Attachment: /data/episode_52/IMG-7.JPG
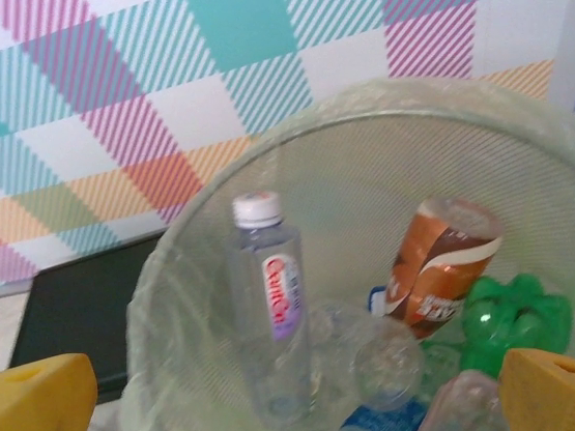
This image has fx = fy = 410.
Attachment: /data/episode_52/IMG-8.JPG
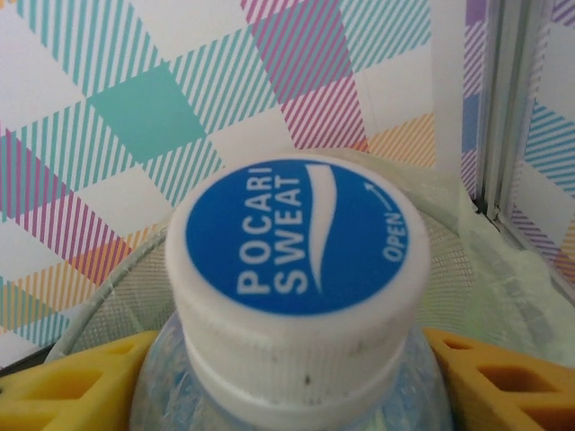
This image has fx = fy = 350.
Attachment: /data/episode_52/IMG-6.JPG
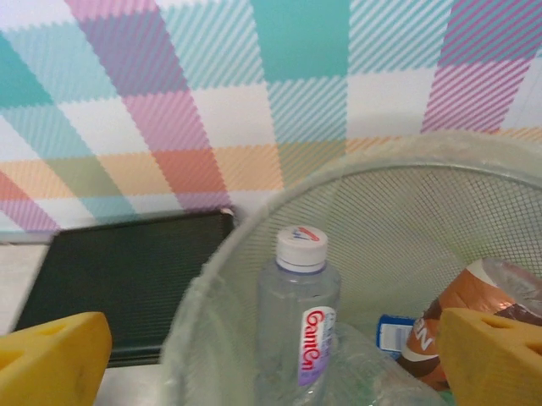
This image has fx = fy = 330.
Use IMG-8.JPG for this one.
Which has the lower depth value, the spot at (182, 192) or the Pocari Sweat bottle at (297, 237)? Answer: the Pocari Sweat bottle at (297, 237)
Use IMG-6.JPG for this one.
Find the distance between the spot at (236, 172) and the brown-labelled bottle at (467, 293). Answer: about 327 mm
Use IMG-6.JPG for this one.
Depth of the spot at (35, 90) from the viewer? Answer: about 391 mm
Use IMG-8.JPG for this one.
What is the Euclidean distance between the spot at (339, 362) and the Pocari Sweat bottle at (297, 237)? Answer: about 19 mm
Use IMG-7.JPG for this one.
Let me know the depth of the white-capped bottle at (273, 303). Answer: about 273 mm
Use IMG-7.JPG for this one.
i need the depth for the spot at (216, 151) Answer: about 515 mm
